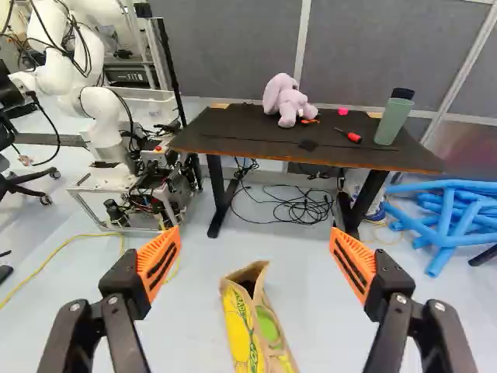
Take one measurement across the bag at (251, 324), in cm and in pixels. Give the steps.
Real size ~ 20.6 cm
Endpoints: (227, 331), (276, 317)
Size in pixels = sqrt((276 - 227)**2 + (331 - 317)**2) = 51 px
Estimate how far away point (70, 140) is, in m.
2.231
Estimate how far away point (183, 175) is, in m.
1.171
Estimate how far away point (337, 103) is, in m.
1.144
